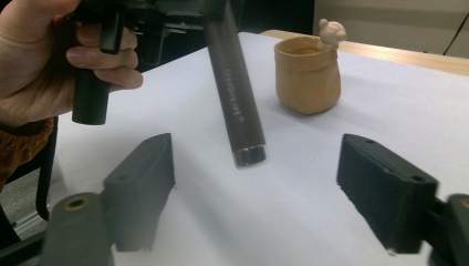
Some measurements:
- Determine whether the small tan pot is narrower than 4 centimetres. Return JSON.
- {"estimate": false}
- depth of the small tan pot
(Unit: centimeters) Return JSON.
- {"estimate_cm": 27.9}
